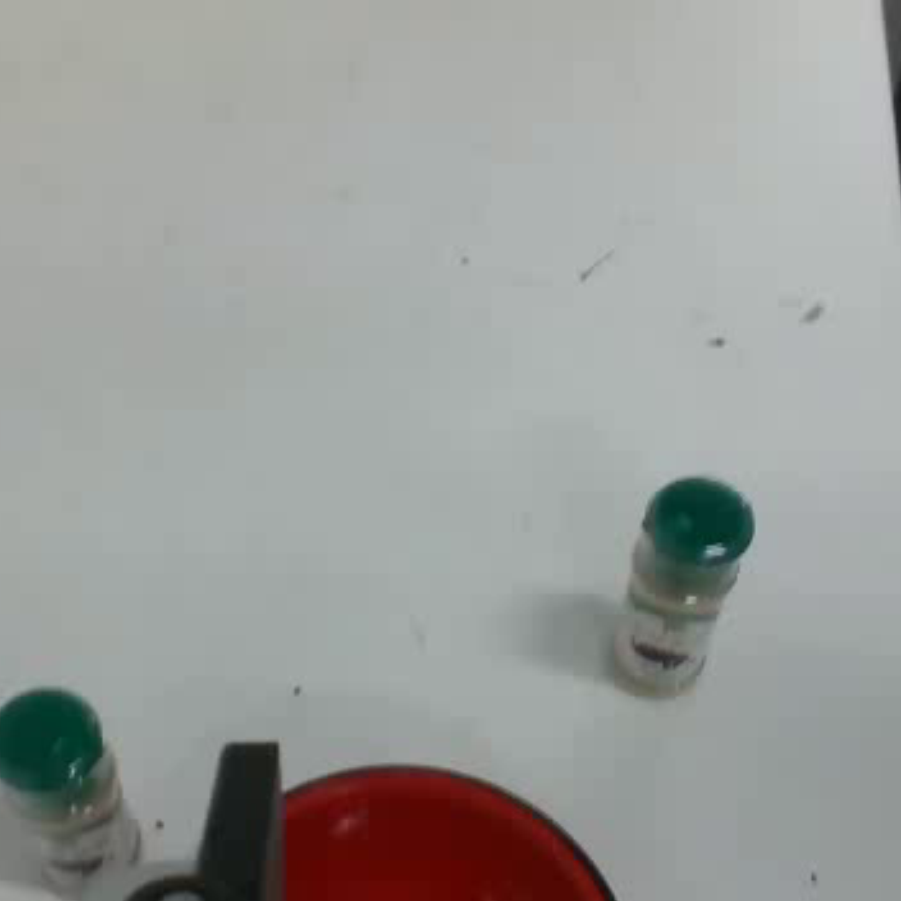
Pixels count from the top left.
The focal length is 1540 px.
Prompt: How much is the width of the bottle at column 694, row 538? Use m. A rough figure will do.
Response: 0.03

Prompt: How far off is the red bowl at column 428, row 863 from whoever took this picture? Use m. A rough figure will do.
Response: 0.55

Prompt: Give me the range from the camera to the bottle at column 694, row 538. Use m. A rough figure will do.
Response: 0.53

